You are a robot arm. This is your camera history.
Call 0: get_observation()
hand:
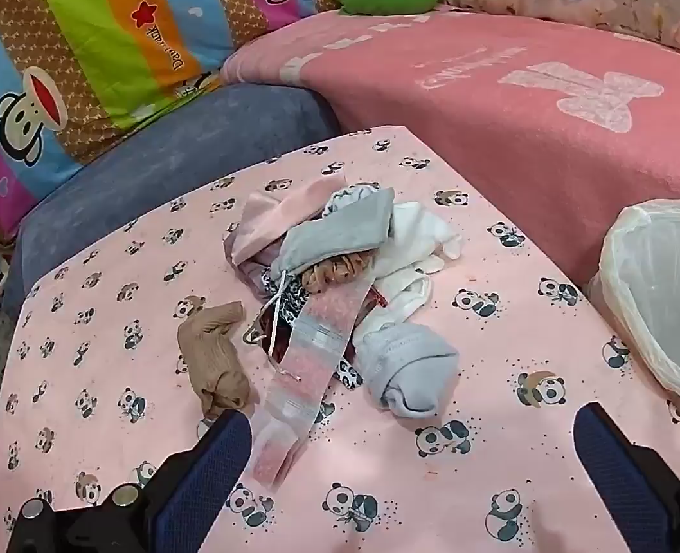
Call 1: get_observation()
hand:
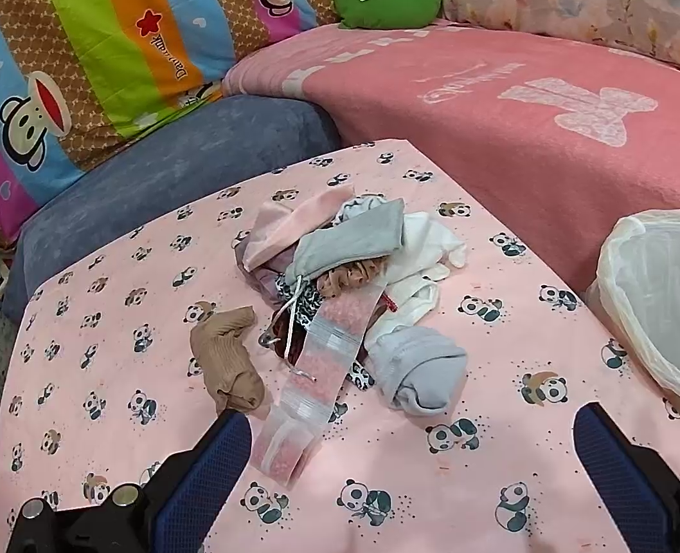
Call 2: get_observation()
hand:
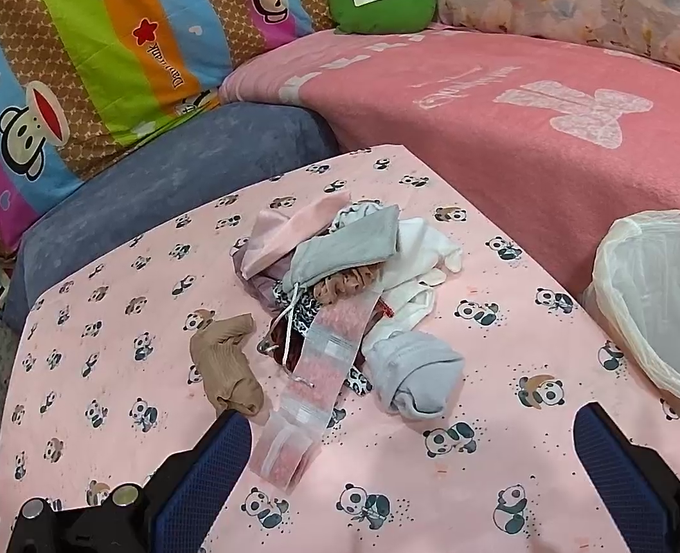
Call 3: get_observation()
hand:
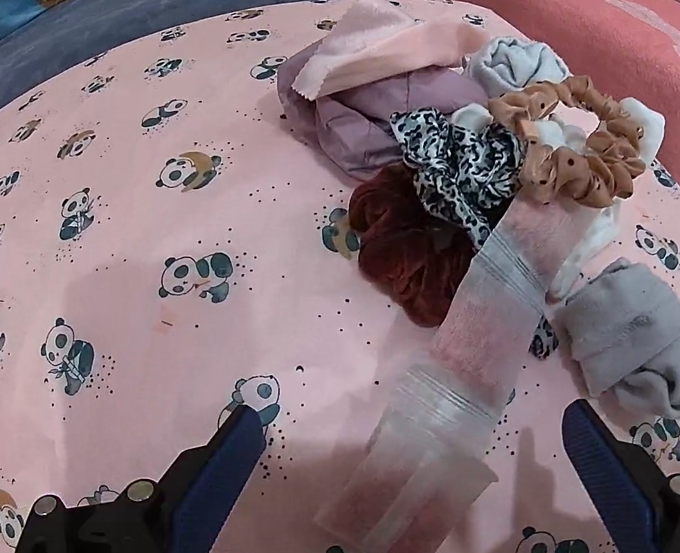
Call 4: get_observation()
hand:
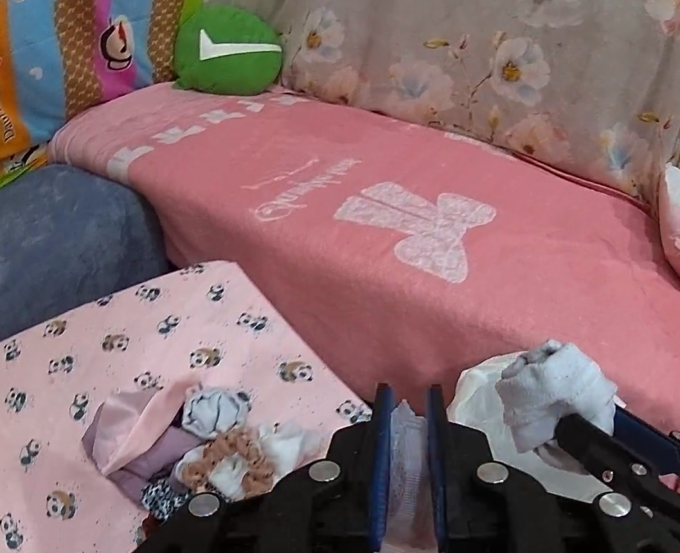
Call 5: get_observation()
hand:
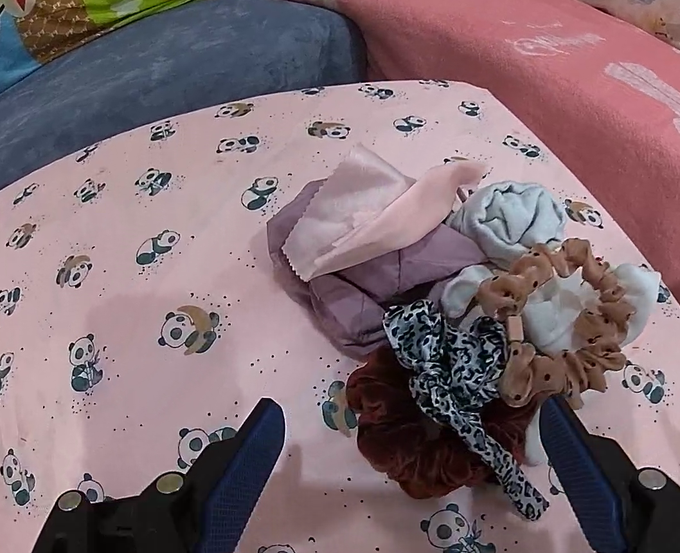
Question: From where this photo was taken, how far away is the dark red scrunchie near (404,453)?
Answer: ~15.0 centimeters

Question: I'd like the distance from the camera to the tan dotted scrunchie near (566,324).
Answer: ~15.0 centimeters

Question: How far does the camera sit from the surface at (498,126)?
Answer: ~33.7 centimeters

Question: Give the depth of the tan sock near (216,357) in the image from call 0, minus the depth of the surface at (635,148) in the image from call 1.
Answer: -9.6 centimeters

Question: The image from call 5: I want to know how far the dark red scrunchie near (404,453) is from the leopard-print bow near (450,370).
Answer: ~4.0 centimeters

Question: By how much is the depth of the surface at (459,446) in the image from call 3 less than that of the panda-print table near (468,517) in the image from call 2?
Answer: 9.3 centimeters

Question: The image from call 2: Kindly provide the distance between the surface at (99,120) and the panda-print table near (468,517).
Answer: ~105.4 centimeters

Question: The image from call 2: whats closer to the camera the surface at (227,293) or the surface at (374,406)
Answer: the surface at (374,406)

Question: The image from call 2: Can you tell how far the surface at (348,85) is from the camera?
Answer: ~72.0 centimeters

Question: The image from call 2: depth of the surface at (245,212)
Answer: ~51.7 centimeters

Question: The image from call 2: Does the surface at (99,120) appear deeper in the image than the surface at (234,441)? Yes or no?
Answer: yes

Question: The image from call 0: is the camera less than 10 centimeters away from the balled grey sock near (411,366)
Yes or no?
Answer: no

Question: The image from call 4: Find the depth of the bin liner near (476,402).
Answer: ~40.1 centimeters

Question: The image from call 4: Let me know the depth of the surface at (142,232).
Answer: ~72.2 centimeters

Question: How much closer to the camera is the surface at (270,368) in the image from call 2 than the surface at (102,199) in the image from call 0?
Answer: 31.3 centimeters

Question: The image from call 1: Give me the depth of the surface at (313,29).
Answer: ~110.0 centimeters

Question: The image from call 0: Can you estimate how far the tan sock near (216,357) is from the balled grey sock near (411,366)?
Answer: ~14.8 centimeters

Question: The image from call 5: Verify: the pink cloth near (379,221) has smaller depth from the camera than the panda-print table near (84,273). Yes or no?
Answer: yes

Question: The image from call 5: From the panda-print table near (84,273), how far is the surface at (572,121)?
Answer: ~48.3 centimeters

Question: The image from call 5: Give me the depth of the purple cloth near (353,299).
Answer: ~18.9 centimeters

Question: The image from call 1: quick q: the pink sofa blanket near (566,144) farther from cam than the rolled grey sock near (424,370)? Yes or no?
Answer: yes

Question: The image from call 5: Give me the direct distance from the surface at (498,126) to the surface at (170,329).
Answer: ~32.5 centimeters

